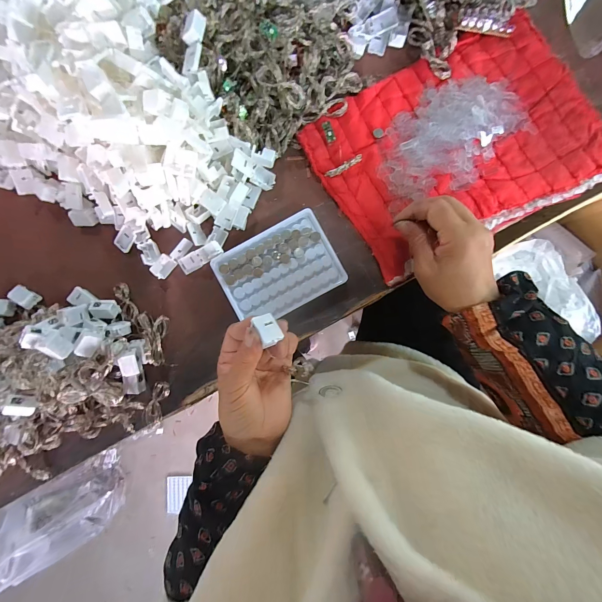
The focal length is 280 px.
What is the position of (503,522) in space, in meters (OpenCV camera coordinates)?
(0.108, 0.118, 0.152)

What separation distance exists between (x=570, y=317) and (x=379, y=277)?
49.5cm

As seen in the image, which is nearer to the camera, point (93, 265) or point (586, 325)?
point (93, 265)

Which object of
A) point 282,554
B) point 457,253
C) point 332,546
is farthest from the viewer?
point 457,253

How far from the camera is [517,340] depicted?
25.2 centimetres

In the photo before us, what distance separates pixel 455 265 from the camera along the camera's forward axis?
253mm

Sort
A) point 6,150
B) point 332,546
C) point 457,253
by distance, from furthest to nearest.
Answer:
point 6,150 → point 457,253 → point 332,546

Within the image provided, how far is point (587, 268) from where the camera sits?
27.53 inches

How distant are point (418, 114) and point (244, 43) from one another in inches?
8.05

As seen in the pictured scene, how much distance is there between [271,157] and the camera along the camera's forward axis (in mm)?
315

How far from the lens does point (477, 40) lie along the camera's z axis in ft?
1.096

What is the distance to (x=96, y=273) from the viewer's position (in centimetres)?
34.8

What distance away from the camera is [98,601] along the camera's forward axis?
1092mm

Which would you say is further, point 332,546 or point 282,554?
point 282,554

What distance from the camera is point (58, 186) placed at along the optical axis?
331mm

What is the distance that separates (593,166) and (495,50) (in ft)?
0.574

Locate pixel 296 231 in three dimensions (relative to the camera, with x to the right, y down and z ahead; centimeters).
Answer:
(-0.5, -7.9, 32.1)

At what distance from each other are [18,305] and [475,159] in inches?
21.81

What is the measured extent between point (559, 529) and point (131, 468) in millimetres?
1304

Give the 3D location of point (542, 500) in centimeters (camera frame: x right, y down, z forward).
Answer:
(13.4, 11.1, 15.8)

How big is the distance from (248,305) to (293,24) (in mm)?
301

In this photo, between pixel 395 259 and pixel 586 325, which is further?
pixel 586 325

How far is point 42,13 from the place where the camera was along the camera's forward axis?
0.268 m
